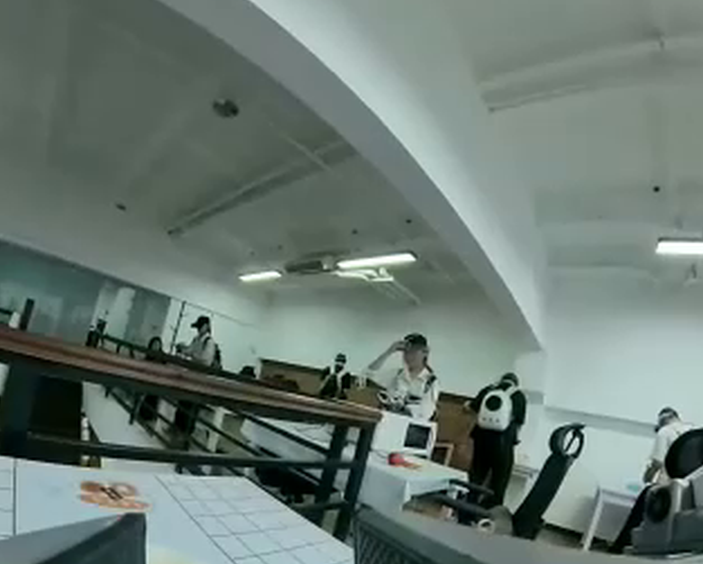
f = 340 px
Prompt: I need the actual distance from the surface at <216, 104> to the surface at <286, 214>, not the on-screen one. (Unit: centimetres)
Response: approx 212.8 cm

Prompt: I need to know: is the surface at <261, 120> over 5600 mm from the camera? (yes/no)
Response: no

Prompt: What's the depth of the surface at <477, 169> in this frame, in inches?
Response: About 81.8 in from the camera.

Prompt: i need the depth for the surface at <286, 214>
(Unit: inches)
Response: Somewhere near 165.1 in.

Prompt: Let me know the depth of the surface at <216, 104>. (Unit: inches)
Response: I'd estimate 82.8 in.

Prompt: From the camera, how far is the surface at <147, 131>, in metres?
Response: Estimated at 3.002 m.

